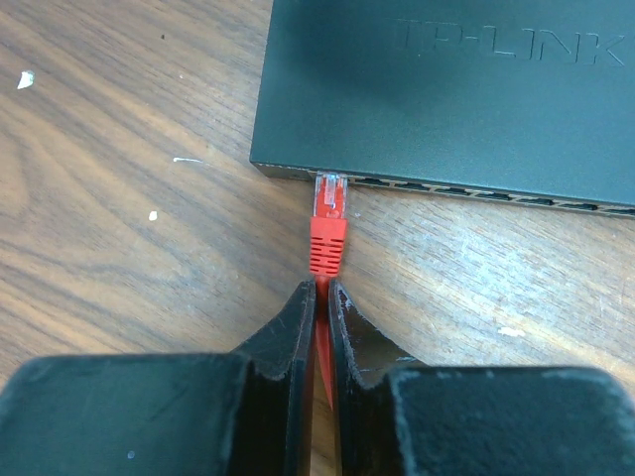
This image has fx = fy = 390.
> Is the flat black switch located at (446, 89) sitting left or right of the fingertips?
right
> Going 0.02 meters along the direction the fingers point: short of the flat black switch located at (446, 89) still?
yes
